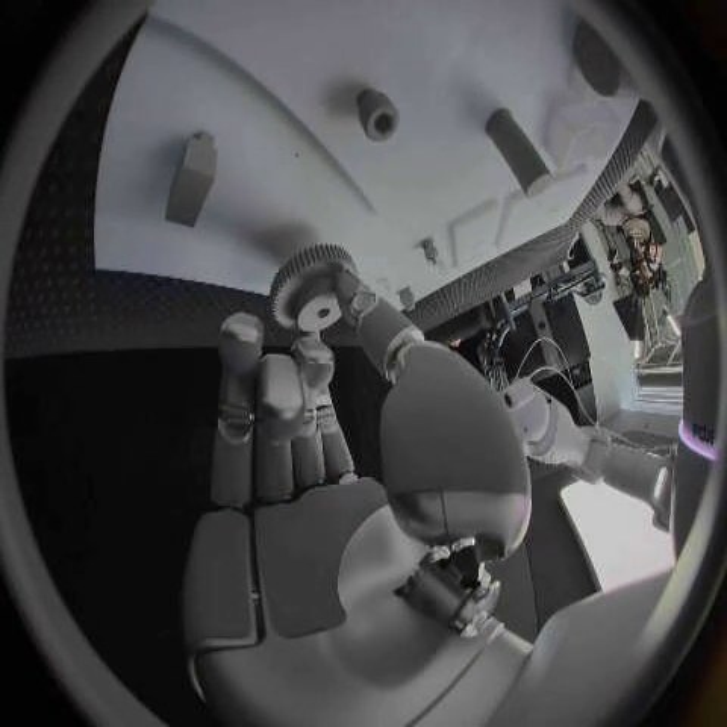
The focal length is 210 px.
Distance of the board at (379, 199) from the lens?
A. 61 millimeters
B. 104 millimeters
B
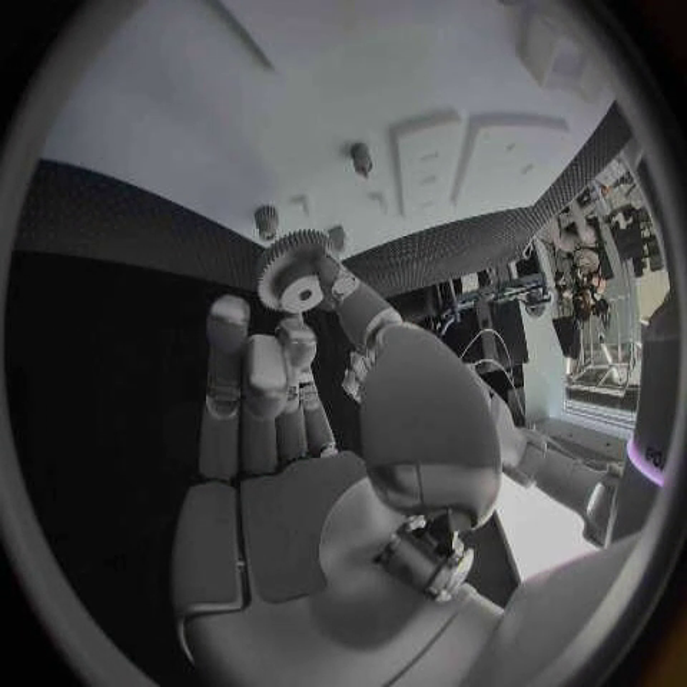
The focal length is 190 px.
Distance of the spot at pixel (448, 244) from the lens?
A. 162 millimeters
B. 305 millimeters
B
